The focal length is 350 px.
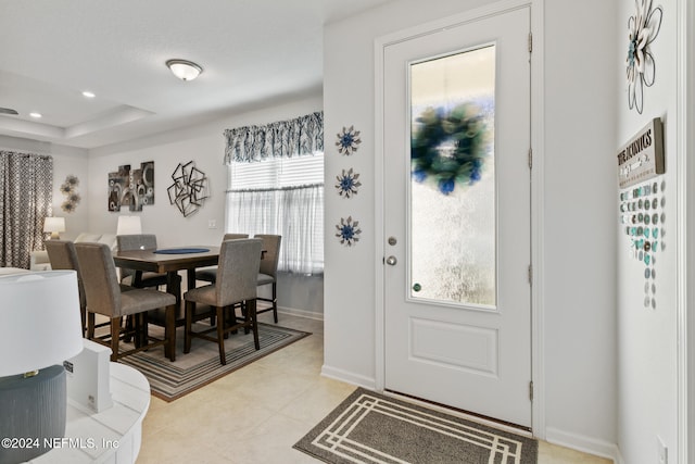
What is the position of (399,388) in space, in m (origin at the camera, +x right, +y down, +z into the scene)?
(0.33, 0.99, 2.21)

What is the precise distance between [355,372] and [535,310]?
1.23 m

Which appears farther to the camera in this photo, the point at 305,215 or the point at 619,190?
the point at 305,215

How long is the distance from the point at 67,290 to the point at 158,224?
5111 mm

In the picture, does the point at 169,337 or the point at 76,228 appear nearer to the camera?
the point at 169,337

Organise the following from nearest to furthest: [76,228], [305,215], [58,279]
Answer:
[58,279] < [305,215] < [76,228]

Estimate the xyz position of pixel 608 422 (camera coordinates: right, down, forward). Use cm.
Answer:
(125, 91, 166)

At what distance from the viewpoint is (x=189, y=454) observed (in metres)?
1.68

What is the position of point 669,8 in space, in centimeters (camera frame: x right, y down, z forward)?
(94, -65, 101)

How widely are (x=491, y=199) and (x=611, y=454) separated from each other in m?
1.35

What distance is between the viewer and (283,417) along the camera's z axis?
6.54 ft

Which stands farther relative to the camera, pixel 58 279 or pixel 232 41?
pixel 232 41

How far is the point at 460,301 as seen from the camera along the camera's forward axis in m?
2.01

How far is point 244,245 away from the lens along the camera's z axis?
2809 millimetres

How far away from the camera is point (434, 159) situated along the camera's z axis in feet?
6.77

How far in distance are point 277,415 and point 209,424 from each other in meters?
0.37

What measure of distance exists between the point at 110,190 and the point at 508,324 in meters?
6.69

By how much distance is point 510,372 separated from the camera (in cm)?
186

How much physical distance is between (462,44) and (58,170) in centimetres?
706

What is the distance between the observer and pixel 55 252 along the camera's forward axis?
2.91 metres

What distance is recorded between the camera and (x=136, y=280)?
3465 mm

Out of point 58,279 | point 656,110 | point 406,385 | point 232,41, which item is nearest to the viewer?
point 58,279

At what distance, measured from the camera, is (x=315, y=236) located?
3.92 meters
